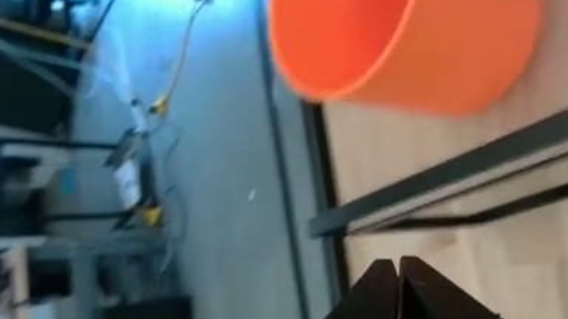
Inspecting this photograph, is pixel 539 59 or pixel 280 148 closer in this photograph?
pixel 539 59

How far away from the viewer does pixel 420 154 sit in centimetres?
26.0

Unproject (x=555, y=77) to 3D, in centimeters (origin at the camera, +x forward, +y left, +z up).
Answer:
(19.8, -11.8, 3.6)

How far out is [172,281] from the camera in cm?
310.0

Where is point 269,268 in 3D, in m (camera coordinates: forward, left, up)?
(2.227, 0.062, -0.508)

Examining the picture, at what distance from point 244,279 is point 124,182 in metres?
1.456

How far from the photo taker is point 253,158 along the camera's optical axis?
2359 mm

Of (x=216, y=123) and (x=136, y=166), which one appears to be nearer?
(x=216, y=123)

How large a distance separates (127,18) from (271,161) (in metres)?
2.184

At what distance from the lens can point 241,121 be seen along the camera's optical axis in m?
2.462

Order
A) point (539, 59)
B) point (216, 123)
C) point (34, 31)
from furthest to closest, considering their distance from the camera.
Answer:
1. point (34, 31)
2. point (216, 123)
3. point (539, 59)

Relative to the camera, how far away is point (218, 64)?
2687mm

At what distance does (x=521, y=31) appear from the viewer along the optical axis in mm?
189

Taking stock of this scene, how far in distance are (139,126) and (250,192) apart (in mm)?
1469

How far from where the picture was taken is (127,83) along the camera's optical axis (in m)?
3.745

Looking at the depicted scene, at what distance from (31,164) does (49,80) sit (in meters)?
0.710

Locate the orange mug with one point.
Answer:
[404, 15]

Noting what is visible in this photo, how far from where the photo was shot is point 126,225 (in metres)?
3.559
